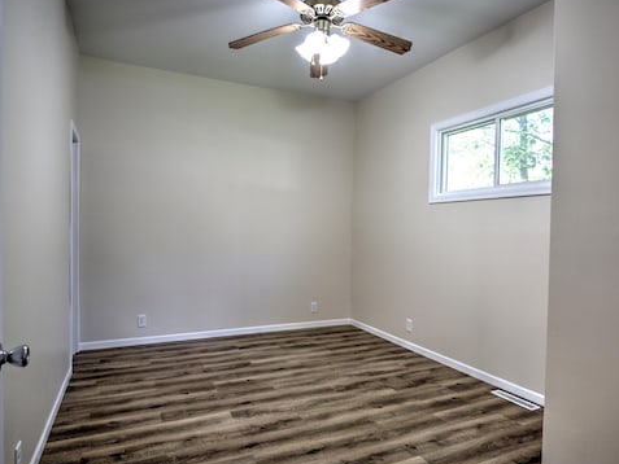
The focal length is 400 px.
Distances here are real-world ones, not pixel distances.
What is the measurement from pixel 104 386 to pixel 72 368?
21.4 inches

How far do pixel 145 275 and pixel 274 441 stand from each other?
98.2 inches

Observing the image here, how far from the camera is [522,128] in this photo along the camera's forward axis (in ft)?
10.2

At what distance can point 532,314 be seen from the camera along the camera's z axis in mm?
2884

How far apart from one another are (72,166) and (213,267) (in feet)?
5.49

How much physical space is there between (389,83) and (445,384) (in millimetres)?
3145

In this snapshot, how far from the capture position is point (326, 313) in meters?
5.03

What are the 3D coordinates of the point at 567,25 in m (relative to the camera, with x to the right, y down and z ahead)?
(1.10, -0.88, 1.70)

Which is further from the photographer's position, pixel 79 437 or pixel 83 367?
pixel 83 367

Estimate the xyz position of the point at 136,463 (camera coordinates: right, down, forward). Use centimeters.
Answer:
(-88, 119, 201)

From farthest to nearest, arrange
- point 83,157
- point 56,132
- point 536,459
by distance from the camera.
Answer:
point 83,157 > point 56,132 > point 536,459

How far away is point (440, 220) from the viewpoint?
3.73 m

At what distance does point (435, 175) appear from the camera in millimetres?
3835

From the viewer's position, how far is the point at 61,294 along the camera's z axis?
2.78 m

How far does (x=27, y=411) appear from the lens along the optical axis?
182 centimetres

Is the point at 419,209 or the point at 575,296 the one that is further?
the point at 419,209

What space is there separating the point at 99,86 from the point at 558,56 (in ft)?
12.7

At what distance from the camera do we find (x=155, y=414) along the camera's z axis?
257 cm

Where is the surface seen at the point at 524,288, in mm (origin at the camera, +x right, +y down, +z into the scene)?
(1605, 422, 2944)

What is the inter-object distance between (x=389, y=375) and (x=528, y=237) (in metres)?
1.56

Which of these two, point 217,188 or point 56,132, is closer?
point 56,132

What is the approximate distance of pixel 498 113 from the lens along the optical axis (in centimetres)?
322

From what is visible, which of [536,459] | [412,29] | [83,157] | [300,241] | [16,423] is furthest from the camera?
[300,241]
